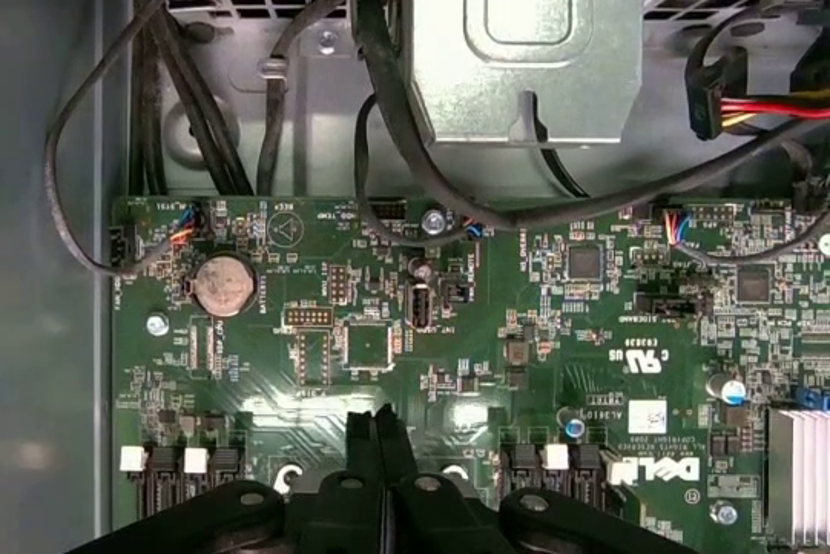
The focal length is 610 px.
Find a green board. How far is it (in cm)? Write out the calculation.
Location: (545, 332)
Endpoints: (114, 346), (790, 397)
Size in the image = √((790 - 114)² + (397 - 346)²) = 678 px
Real size ≈ 23.4 cm
Distance = focal length × real size / size in the image = 610 × 23.4 / 678 = 21.1 cm
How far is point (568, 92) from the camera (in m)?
0.125
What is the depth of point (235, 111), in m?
0.227
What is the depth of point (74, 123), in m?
0.184
